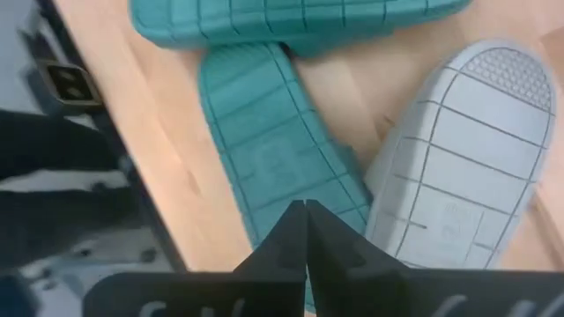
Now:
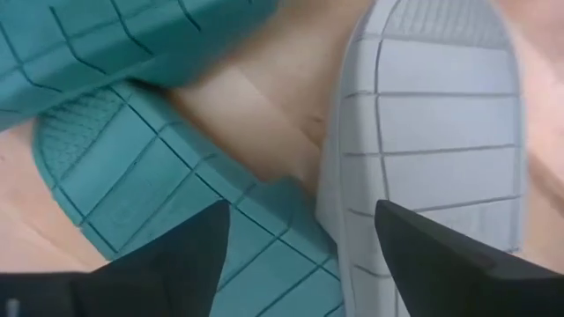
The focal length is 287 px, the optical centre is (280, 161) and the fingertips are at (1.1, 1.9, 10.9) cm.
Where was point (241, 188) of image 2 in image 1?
[325, 137]
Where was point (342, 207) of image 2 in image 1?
[389, 171]
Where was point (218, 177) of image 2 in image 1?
[315, 124]
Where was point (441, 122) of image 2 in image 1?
[482, 141]
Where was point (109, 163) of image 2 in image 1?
[247, 90]
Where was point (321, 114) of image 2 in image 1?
[392, 116]
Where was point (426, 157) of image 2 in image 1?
[459, 159]
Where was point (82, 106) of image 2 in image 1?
[243, 49]
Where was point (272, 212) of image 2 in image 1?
[340, 159]
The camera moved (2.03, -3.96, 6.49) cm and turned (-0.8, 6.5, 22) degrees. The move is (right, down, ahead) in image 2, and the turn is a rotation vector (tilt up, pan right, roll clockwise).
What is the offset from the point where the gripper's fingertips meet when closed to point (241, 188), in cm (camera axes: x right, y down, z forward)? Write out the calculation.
Same point in image 1: (325, 137)
Lens distortion: small
Without the rotation = (325, 137) rotated by (0.8, -6.5, -22) degrees = (280, 124)
Shift in y = 124 − 188 = -64 px
Pixels from centre = 124 − 161 = -37 px
Depth = (focal length × move down − pixels from centre × move ahead) ÷ shift = (287 × (-3.96) − (-37) × 6.49) ÷ (-64) = (-1136.52 − (-240.13)) ÷ (-64) = -896.39 ÷ (-64) = 14.0 cm
Right of the camera = (x − centre x) × depth ÷ focal length = (241 − 280) × 14.0 ÷ 287 = -1.9 cm
Down from the camera = (y − centre y) × depth ÷ focal length = (188 − 161) × 14.0 ÷ 287 = 1.3 cm
Offset = (right, down, depth) − fingertips = (-1.9, 1.3, 14.0) − (1.1, 1.9, 10.9) = (-3.0, -0.6, 3.1) cm
Would the fingertips close on that exact spot? no
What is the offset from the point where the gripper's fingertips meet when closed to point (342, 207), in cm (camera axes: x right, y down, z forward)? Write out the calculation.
Same point in image 1: (389, 171)
Lens distortion: small
Without the rotation = (389, 171) rotated by (0.8, -6.5, -22) degrees = (349, 133)
Shift in y = 133 − 207 = -74 px
Pixels from centre = 133 − 161 = -28 px
Depth = (focal length × move down − pixels from centre × move ahead) ÷ shift = (287 × (-3.96) − (-28) × 6.49) ÷ (-74) = (-1136.52 − (-181.72)) ÷ (-74) = -954.8 ÷ (-74) = 12.9 cm
Right of the camera = (x − centre x) × depth ÷ focal length = (342 − 280) × 12.9 ÷ 287 = 2.8 cm
Down from the camera = (y − centre y) × depth ÷ focal length = (207 − 161) × 12.9 ÷ 287 = 2.1 cm
Offset = (right, down, depth) − fingertips = (2.8, 2.1, 12.9) − (1.1, 1.9, 10.9) = (1.7, 0.2, 2.0) cm
Would the fingertips close on that exact spot? no
